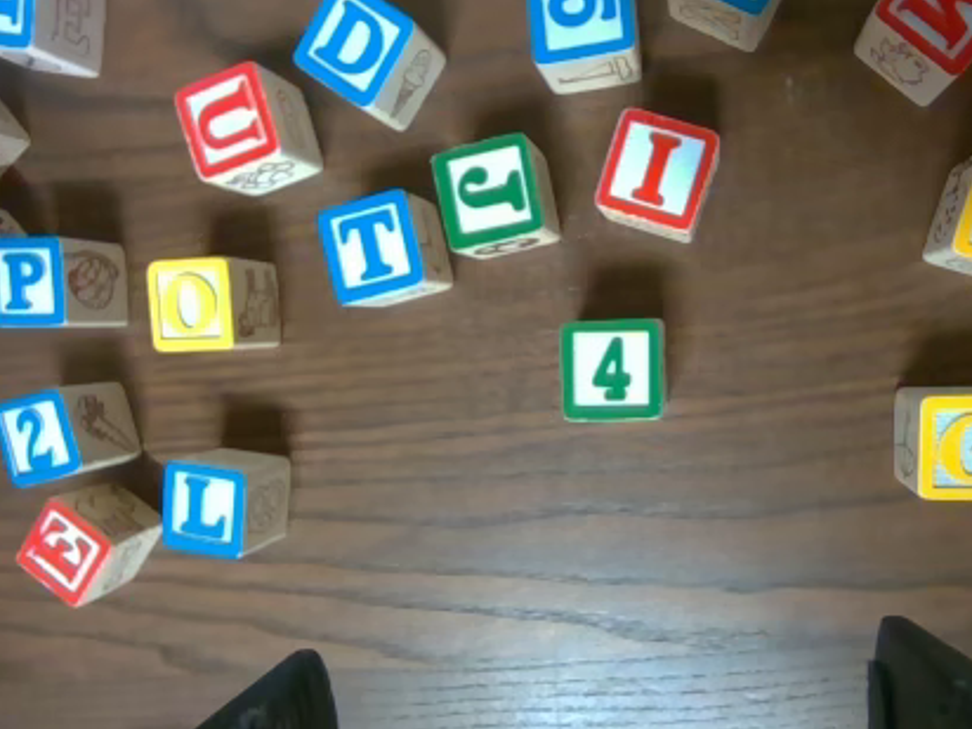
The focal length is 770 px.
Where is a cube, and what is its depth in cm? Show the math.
Pixel: (244, 114)
Endpoints: (228, 68), (269, 191)
Span in pixels = √((269 - 228)² + (191 - 68)²) = 130 px
Real span ≈ 4.0 cm
Depth = focal length × real span / span in pixels = 770 × 4.0 / 130 = 23.7 cm
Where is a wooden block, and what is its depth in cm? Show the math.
Pixel: (961, 425)
Endpoints: (960, 500), (964, 386)
Span in pixels = √((964 - 960)² + (500 - 386)²) = 114 px
Real span ≈ 3.2 cm
Depth = focal length × real span / span in pixels = 770 × 3.2 / 114 = 21.6 cm
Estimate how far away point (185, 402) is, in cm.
28.8
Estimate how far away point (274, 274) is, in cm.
27.4
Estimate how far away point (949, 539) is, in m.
0.250
